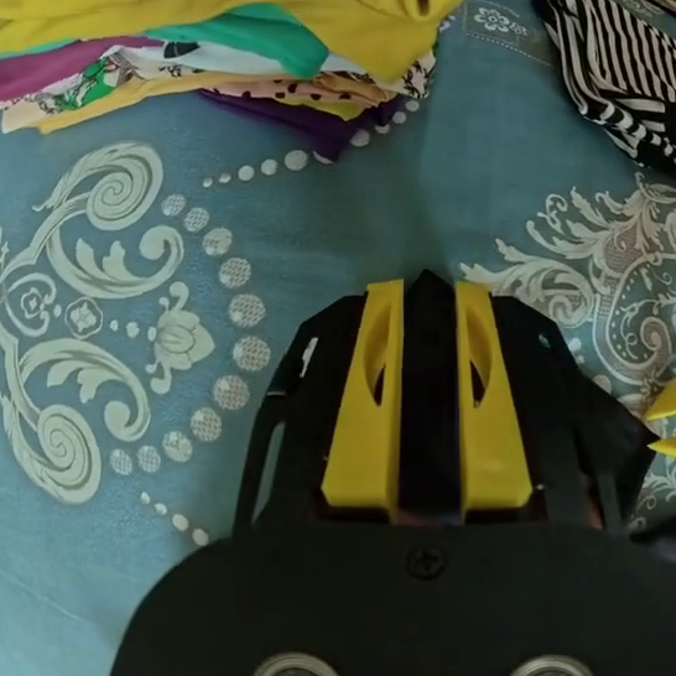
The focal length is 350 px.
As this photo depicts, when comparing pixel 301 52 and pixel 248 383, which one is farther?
pixel 248 383

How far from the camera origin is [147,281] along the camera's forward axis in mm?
227

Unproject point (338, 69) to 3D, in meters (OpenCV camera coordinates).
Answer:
(-0.007, -0.138, 0.150)

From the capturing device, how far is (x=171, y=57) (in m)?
0.15

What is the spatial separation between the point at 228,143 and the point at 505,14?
33.6cm

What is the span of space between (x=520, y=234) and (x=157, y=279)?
0.854ft

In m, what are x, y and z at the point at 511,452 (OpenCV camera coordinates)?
(0.035, 0.025, 0.065)

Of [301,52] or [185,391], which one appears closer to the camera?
[301,52]

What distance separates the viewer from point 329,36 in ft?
0.32

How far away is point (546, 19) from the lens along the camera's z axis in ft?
0.77

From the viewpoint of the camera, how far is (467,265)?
0.719 ft

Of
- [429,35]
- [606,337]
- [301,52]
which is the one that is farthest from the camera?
[606,337]

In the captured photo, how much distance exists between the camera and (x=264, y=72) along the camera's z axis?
0.16 metres

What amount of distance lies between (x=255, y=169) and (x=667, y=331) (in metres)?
0.37

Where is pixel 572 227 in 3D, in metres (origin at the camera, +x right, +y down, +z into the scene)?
(0.182, -0.086, 0.220)

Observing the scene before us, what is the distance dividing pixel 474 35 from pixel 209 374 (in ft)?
1.26

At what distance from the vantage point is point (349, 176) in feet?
0.76

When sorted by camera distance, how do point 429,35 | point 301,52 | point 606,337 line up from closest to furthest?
1. point 429,35
2. point 301,52
3. point 606,337

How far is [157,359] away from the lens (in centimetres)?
22.1

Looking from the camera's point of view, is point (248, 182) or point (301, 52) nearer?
point (301, 52)

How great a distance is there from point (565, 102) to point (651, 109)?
0.09 metres

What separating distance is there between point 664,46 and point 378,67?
54.1 centimetres

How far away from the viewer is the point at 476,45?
0.24 m
